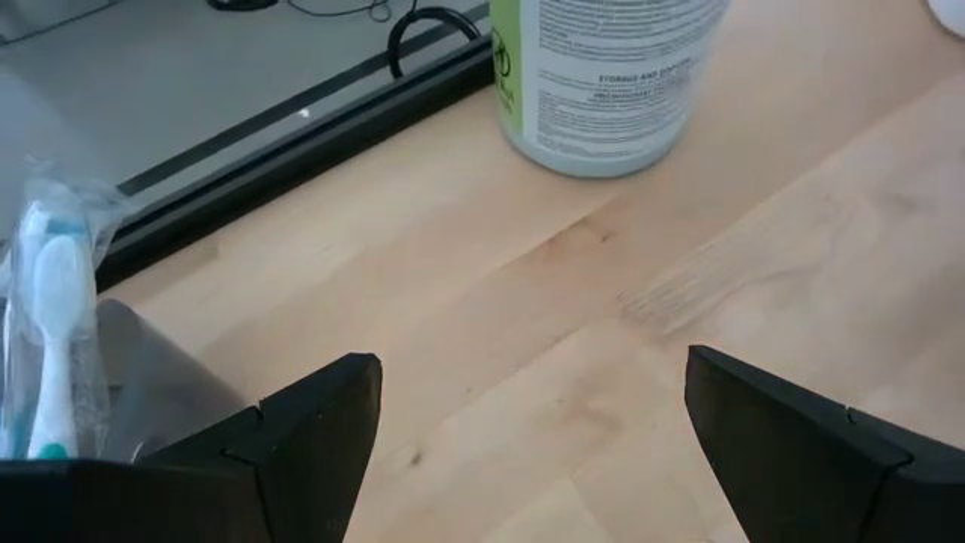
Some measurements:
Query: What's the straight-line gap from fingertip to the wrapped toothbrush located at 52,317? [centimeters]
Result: 15.8
